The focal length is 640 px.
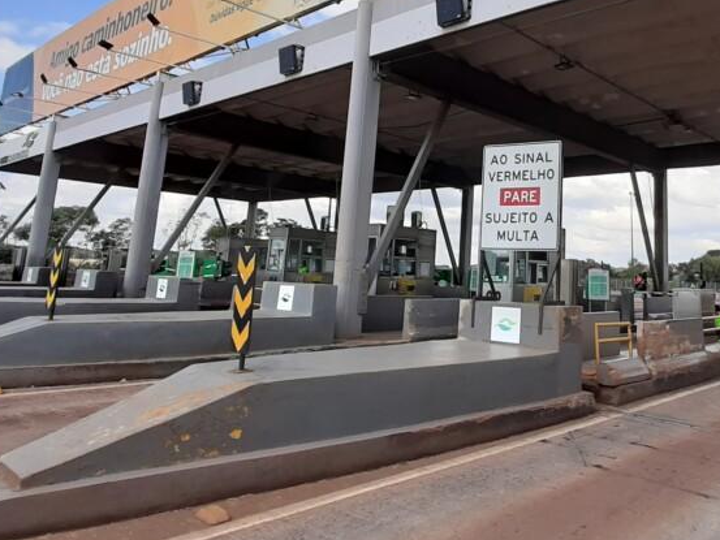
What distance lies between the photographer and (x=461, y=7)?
11.2 m

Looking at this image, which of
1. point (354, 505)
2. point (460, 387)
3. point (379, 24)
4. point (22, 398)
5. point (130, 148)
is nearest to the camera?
point (354, 505)

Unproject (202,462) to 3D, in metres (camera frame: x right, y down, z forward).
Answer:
(-1.10, 1.38, 5.52)

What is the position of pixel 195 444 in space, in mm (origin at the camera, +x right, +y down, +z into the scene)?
(-1166, 1254, 5558)

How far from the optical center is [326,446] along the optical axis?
238 inches

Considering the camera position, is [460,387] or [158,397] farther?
[460,387]

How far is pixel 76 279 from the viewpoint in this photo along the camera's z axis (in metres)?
26.8

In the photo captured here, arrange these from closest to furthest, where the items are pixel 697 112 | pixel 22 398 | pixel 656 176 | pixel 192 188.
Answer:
pixel 22 398 < pixel 697 112 < pixel 656 176 < pixel 192 188

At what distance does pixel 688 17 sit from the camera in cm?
1088

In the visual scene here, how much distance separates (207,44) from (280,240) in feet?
24.2

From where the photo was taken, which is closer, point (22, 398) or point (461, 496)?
point (461, 496)

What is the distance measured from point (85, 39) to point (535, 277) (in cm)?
2491

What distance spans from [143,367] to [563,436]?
21.8 ft

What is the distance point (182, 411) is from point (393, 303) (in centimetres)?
1143

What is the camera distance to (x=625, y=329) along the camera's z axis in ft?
46.6

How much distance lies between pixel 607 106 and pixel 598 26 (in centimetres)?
585

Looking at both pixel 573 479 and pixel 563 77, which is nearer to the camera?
pixel 573 479

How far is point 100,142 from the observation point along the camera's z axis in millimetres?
27888

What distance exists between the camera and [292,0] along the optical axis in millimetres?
19876

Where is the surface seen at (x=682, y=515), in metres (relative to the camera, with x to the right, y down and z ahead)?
(2.53, 1.91, 5.03)

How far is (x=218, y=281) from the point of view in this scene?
23.7m

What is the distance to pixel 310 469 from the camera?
5.96 metres

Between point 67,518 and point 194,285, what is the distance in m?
14.1
